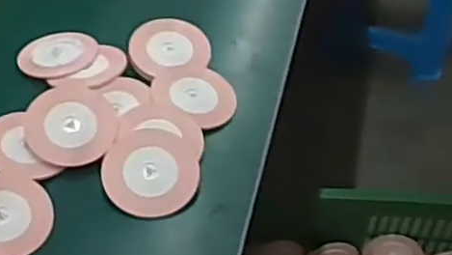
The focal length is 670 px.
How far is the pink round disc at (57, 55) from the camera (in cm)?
85.1
